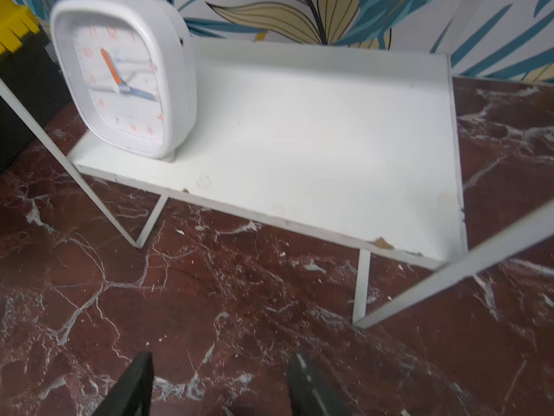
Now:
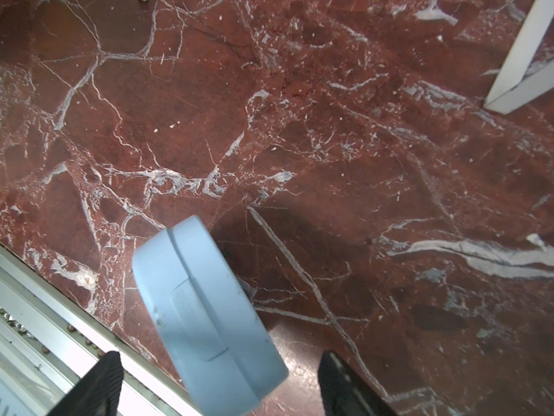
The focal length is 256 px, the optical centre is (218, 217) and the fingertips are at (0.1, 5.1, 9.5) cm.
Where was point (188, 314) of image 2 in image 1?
out of view
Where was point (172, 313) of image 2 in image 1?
out of view
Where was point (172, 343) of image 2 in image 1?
out of view
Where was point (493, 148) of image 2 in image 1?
[364, 350]
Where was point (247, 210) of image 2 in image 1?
[222, 409]
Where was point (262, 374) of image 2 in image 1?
out of view
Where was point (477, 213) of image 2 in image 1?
[369, 397]
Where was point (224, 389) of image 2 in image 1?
out of view
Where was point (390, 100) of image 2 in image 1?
[302, 319]
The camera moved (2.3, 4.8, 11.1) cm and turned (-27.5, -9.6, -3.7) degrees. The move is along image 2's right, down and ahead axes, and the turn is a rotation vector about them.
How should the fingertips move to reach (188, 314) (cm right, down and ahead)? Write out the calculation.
Same point in image 1: out of view, so can't triangulate
Depth: about 10.4 cm
Right of the camera: about -1.2 cm
Down from the camera: about 3.7 cm
Offset = (right, down, depth) - fingertips = (-1.2, 3.7, 10.4) - (0.1, 5.1, 9.5) = (-1.3, -1.4, 0.9) cm
Between the fingers? maybe
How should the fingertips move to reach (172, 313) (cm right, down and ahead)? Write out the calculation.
Same point in image 1: out of view, so can't triangulate
Depth: about 10.5 cm
Right of the camera: about -1.9 cm
Down from the camera: about 3.7 cm
Offset = (right, down, depth) - fingertips = (-1.9, 3.7, 10.5) - (0.1, 5.1, 9.5) = (-2.0, -1.4, 1.0) cm
Between the fingers? maybe
